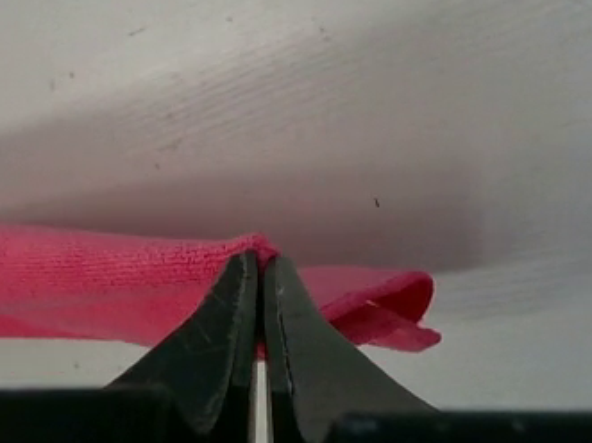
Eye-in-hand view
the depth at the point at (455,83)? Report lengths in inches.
10.9in
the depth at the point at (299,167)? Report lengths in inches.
12.4in
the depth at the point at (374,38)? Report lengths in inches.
11.2in
